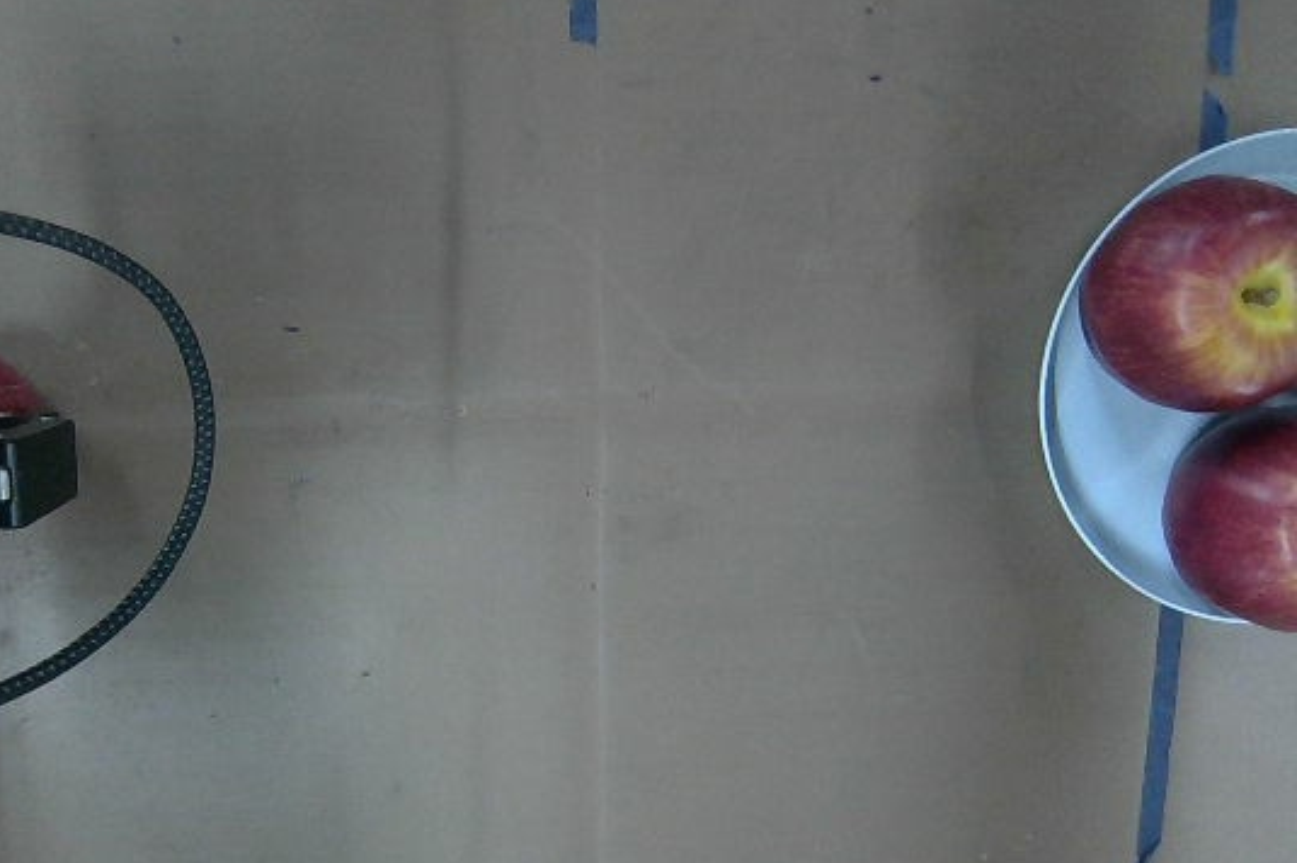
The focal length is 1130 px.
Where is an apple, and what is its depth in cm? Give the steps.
Position in the image: (1191, 279)
Edge pixels: (1189, 183), (1189, 408)
Span in the image = 408 − 183 = 225 px
True span ≈ 7.5 cm
Distance from the camera = focal length × true span / span in the image = 1130 × 7.5 / 225 = 37.7 cm
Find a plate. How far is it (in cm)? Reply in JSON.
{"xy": [1111, 444], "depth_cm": 43.6}
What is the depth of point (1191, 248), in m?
0.365
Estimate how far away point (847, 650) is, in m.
0.461
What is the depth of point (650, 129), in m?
0.422
